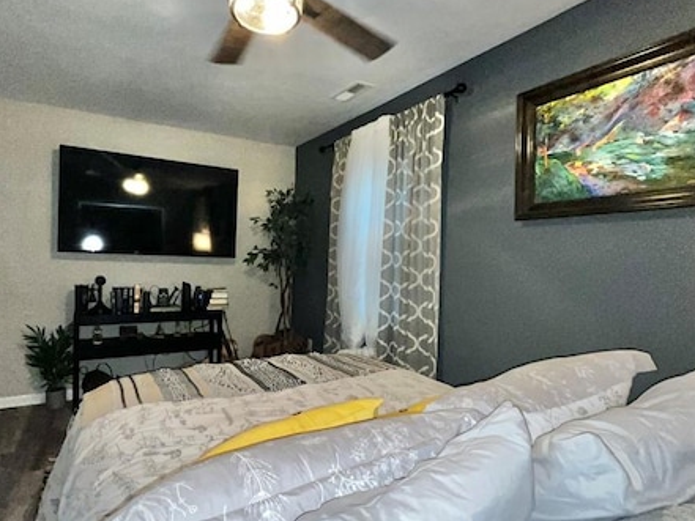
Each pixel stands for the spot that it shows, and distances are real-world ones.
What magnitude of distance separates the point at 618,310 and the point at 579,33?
1.33 m

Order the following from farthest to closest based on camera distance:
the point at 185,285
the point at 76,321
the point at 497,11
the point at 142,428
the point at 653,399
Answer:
1. the point at 185,285
2. the point at 76,321
3. the point at 497,11
4. the point at 142,428
5. the point at 653,399

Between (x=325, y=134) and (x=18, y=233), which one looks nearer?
(x=18, y=233)

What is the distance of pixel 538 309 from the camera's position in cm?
230

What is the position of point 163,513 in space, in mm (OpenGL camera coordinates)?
(-321, -438, -684)

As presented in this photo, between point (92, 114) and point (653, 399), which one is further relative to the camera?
point (92, 114)

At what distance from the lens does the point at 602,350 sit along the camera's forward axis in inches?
80.6

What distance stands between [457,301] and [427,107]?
1286 millimetres

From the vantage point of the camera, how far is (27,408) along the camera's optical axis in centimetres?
311

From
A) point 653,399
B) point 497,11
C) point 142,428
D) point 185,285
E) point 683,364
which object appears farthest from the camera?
point 185,285

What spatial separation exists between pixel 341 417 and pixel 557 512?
586mm

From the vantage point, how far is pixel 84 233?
3317mm

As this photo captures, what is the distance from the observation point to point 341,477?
80 cm

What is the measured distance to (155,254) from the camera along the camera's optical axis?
3.63m

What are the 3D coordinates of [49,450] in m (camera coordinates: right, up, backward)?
(-1.89, -1.21, -2.44)

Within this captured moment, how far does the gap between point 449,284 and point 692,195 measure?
1.29 m

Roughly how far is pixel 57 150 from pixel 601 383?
3.94 metres

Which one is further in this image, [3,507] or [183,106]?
[183,106]

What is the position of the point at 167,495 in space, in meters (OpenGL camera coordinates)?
(-0.33, -0.42, -0.71)

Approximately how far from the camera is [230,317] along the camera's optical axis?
4150 mm

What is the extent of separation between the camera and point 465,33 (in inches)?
93.3

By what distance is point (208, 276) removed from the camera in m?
4.01

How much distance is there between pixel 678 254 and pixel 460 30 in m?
1.50
